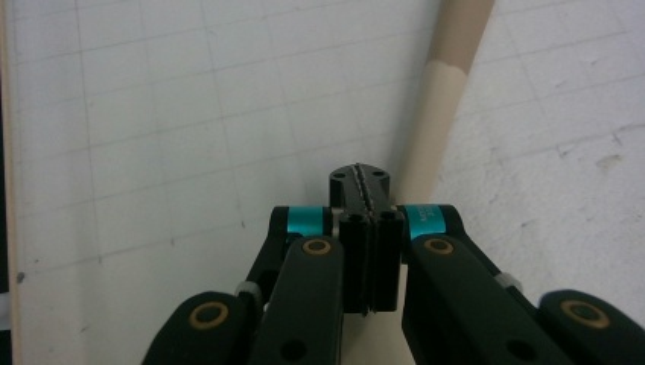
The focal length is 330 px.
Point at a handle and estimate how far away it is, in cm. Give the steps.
Location: (440, 98)
Edge pixels: (422, 94), (458, 105)
Span in pixels = sqrt((458 - 422)**2 + (105 - 94)**2) = 38 px
True span ~ 1.4 cm
Distance from the camera = focal length * true span / span in pixels = 330 * 1.4 / 38 = 12.2 cm
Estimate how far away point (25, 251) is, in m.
0.108
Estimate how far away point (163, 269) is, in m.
0.107
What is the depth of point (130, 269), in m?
0.107
